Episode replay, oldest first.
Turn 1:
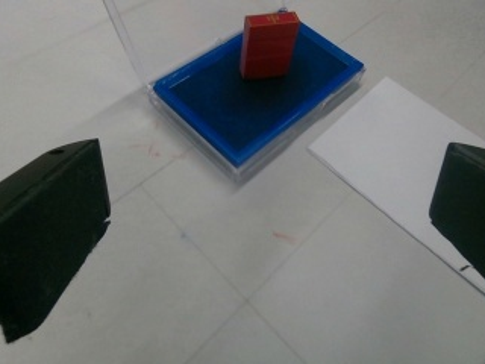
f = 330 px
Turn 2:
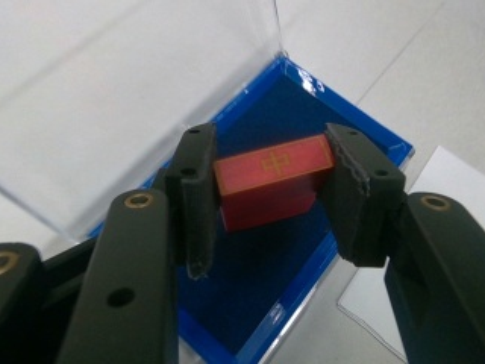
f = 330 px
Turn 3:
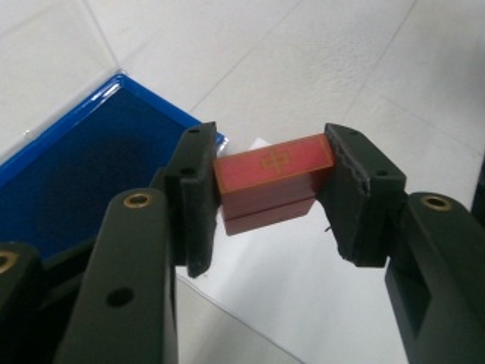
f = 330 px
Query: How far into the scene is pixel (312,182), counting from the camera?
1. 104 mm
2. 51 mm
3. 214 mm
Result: 1
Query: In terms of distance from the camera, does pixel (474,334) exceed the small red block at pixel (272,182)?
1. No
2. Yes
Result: 1
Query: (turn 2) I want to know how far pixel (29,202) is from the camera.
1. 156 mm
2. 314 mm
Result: 1
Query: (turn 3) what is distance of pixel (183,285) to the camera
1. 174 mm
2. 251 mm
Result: 1
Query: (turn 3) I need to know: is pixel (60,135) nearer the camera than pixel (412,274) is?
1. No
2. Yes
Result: 1
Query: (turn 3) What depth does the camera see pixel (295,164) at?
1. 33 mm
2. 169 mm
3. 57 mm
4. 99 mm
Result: 4
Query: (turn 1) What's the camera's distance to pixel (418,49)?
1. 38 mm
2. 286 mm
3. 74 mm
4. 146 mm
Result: 2
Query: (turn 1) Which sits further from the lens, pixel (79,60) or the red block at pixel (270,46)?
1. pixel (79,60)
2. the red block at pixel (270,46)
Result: 1
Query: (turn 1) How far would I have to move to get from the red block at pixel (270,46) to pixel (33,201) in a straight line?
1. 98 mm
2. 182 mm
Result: 2
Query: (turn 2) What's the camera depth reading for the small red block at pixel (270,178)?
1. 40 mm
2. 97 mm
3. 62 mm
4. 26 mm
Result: 2
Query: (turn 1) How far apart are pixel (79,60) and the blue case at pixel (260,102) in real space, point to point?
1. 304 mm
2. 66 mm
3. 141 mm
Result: 3
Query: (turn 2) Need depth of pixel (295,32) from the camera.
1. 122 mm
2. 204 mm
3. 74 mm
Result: 2
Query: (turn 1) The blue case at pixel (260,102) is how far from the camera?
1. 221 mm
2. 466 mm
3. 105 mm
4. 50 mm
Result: 1
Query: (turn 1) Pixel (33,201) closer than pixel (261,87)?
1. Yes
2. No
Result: 1
